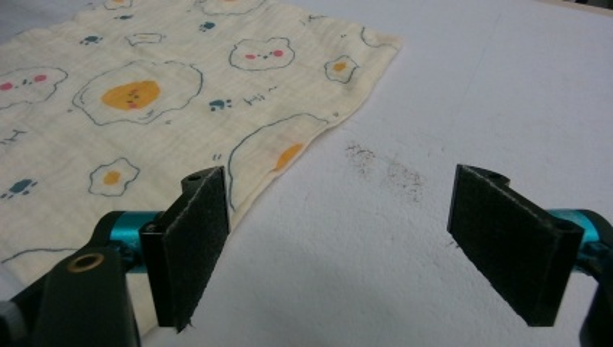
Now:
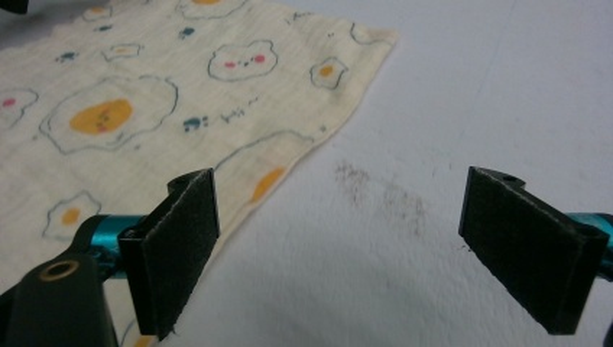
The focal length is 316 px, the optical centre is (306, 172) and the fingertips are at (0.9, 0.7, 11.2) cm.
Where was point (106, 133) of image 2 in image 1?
[137, 109]
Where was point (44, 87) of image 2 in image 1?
[72, 66]
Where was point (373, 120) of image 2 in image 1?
[380, 110]
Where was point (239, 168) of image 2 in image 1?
[262, 143]
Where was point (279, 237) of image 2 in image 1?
[299, 200]
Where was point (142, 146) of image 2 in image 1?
[172, 122]
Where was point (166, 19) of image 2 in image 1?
[187, 13]
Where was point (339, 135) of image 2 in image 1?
[349, 120]
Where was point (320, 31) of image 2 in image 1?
[334, 32]
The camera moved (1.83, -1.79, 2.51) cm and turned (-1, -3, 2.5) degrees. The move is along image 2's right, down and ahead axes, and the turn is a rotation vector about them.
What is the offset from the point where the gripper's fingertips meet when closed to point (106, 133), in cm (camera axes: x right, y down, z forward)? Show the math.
Match in image 1: (137, 109)
Lens distortion: small
With the camera's turn undone = (137, 109) rotated by (1, 3, -2.5) degrees = (155, 112)
Disparity in x = 155 - 106 = 49 px
Pixels from centre = 155 - 306 = -151 px
Depth = (focal length * move right - pixels from centre * move ahead) / disparity = (316 * 1.83 - (-151) * 2.51) / 49 = (578.28 - (-379.01)) / 49 = 957.29 / 49 = 19.5 cm
Right of the camera ≈ -12.5 cm
Down from the camera ≈ -2.5 cm
Offset = (right, down, depth) - fingertips = (-12.5, -2.5, 19.5) - (0.9, 0.7, 11.2) = (-13.4, -3.2, 8.3) cm
Would the fingertips close on that exact spot? no
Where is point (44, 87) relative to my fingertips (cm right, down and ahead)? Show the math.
Match in image 1: (72, 66)
Lens distortion: small
With the camera's turn undone = (72, 66) rotated by (1, 3, -2.5) degrees = (91, 73)
Disparity in x = 91 - 44 = 47 px
Pixels from centre = 91 - 306 = -215 px
Depth = (focal length * move right - pixels from centre * move ahead) / disparity = (316 * 1.83 - (-215) * 2.51) / 47 = (578.28 - (-539.65)) / 47 = 1117.93 / 47 = 23.8 cm
Right of the camera ≈ -20.0 cm
Down from the camera ≈ -6.5 cm
Offset = (right, down, depth) - fingertips = (-20.0, -6.5, 23.8) - (0.9, 0.7, 11.2) = (-20.9, -7.2, 12.6) cm
Would the fingertips close on that exact spot? no
